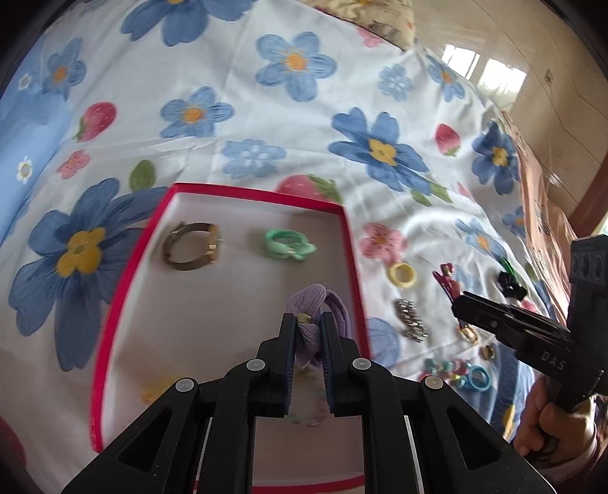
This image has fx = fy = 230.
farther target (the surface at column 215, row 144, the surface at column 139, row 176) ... the surface at column 215, row 144
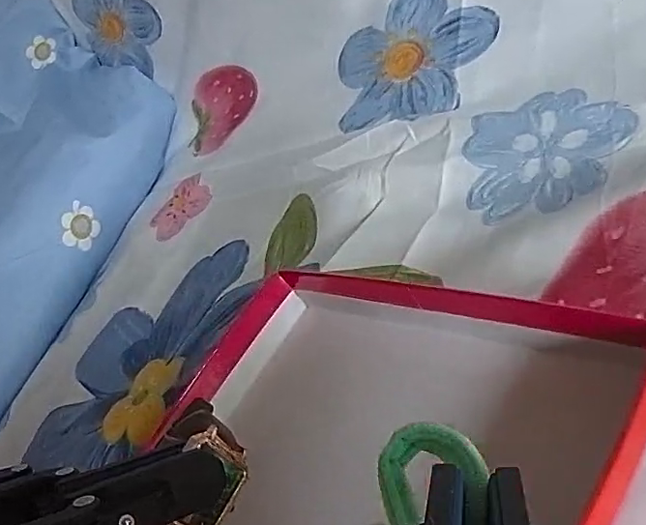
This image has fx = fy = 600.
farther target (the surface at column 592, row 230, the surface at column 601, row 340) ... the surface at column 592, row 230
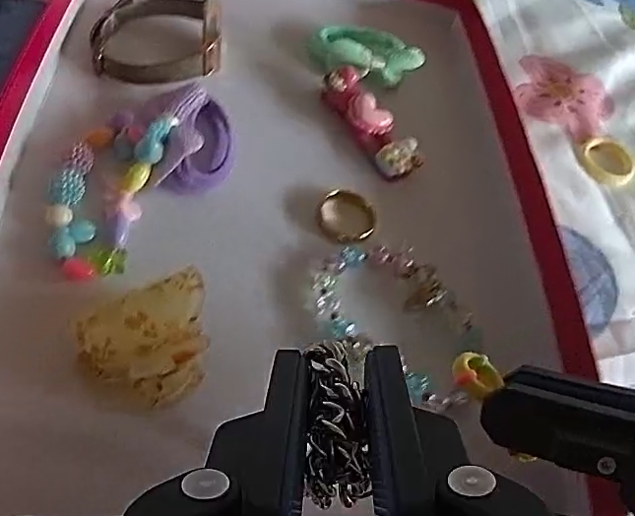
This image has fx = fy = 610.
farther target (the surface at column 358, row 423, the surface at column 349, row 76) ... the surface at column 349, row 76
